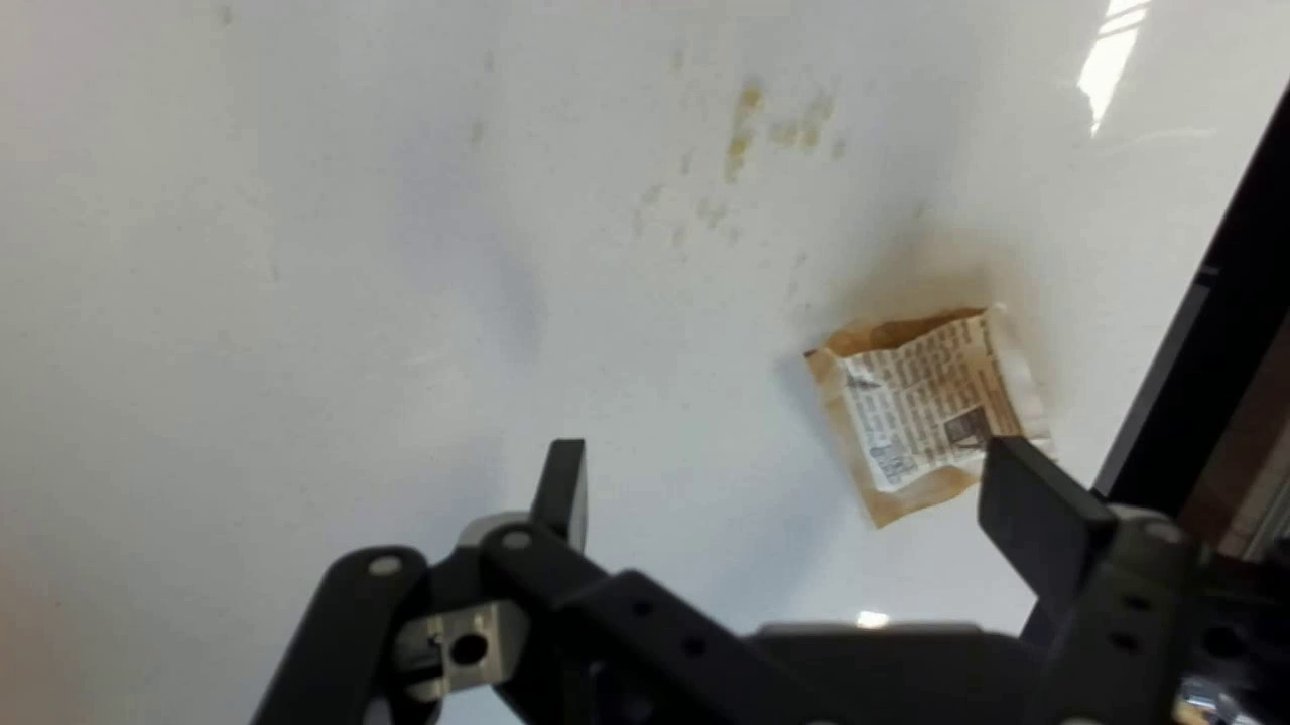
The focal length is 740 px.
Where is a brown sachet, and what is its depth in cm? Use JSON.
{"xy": [912, 414], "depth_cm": 18.0}
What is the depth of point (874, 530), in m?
0.20
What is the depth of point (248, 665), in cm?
20.4
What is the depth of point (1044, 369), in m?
0.18
